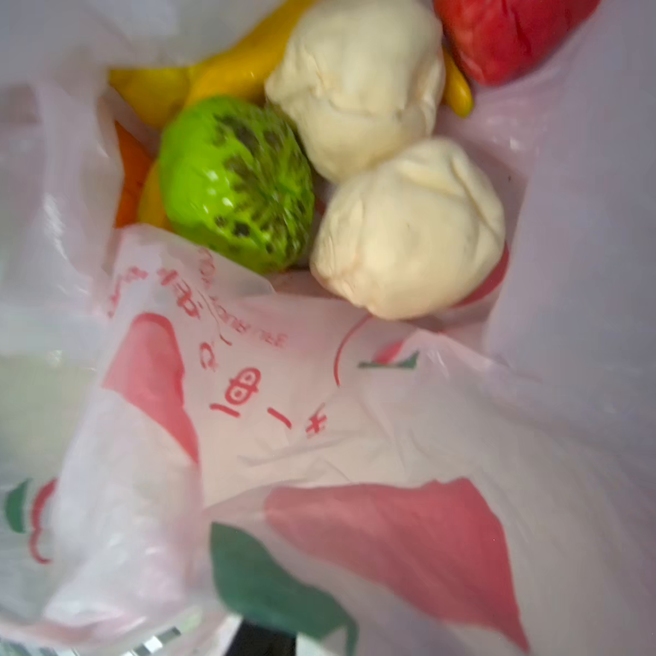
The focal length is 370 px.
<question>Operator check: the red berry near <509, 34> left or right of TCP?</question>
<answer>Right!</answer>
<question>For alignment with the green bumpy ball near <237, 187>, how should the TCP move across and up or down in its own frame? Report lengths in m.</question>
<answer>You'd move 0.035 m left and 0.073 m up.</answer>
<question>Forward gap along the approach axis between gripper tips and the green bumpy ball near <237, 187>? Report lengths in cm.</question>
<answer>The green bumpy ball near <237, 187>: 9.0 cm.</answer>
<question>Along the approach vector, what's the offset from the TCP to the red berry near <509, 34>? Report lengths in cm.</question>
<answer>The red berry near <509, 34>: 12.6 cm.</answer>
